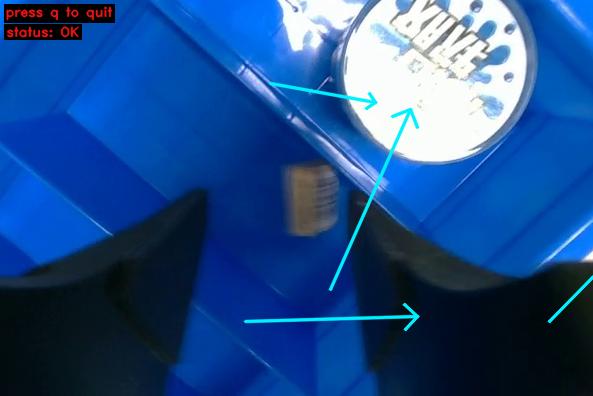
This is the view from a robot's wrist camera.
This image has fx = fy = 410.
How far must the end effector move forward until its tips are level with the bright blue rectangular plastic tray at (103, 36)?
7.5 centimeters

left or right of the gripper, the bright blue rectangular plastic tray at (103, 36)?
Left

